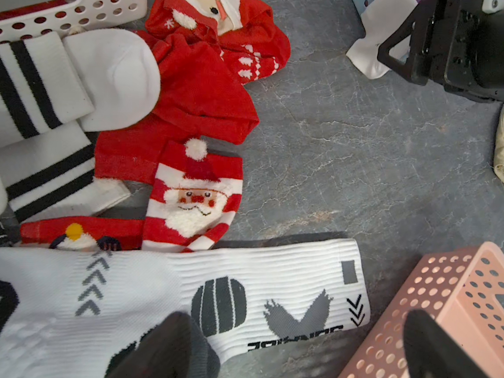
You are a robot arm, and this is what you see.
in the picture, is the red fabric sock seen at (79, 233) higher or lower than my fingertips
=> Higher.
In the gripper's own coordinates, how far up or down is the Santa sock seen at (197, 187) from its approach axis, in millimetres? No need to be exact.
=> 56 down
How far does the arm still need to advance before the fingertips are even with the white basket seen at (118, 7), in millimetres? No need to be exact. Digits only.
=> 237
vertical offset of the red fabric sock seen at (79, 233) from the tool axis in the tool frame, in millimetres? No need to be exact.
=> 58 down
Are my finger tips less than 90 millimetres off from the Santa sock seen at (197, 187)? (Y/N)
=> N.
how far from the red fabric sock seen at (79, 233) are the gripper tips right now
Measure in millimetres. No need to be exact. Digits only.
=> 203
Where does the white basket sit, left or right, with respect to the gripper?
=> left
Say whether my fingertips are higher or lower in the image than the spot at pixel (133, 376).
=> Higher.
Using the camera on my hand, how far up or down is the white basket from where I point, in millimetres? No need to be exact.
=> 83 up
